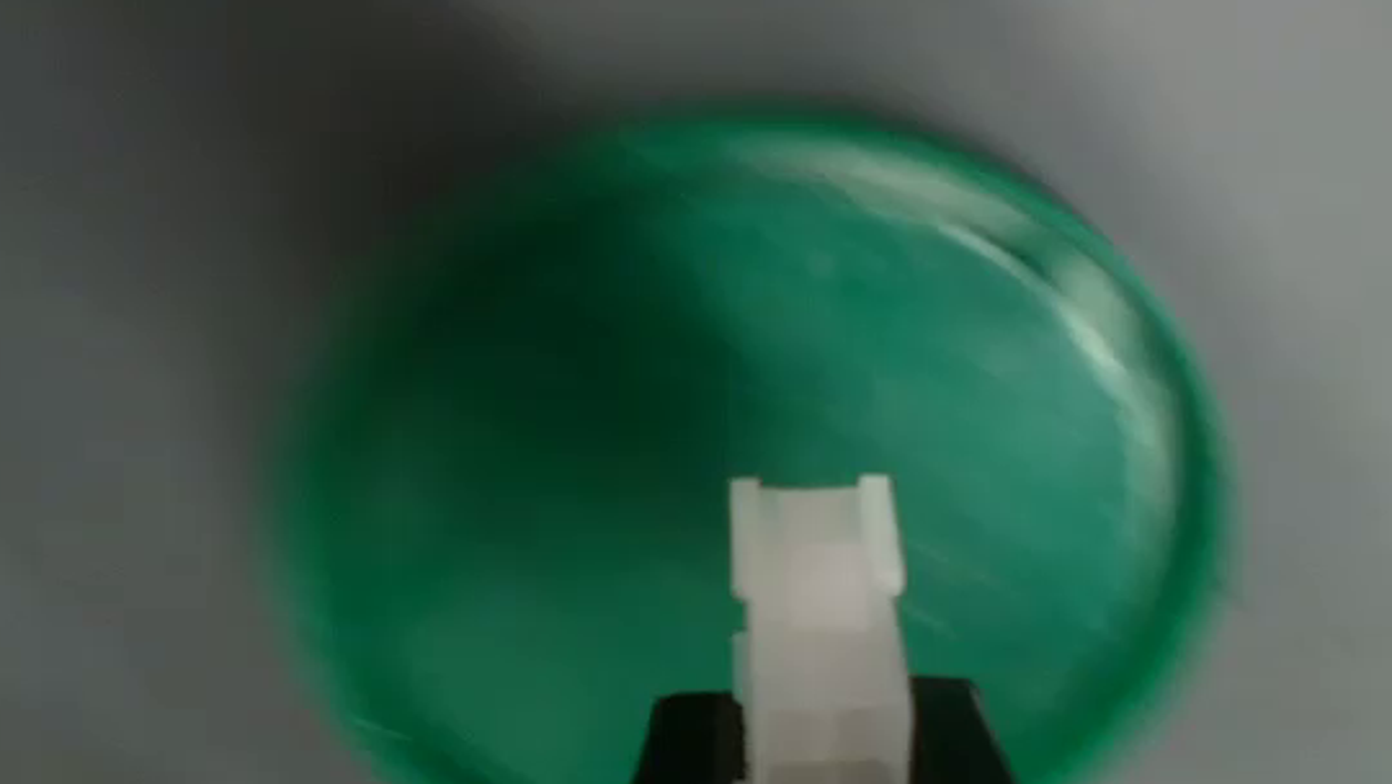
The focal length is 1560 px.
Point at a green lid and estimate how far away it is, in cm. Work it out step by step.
Position in the image: (540, 480)
Edges: (292, 553), (1211, 405)
Size in pixels = sqrt((1211 - 292)**2 + (553 - 405)**2) = 931 px
Actual size ~ 8.5 cm
Distance from the camera = focal length * actual size / size in pixels = 1560 * 8.5 / 931 = 14.2 cm
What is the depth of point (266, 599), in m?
0.150
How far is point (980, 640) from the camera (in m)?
0.149
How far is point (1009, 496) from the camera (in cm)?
14.2
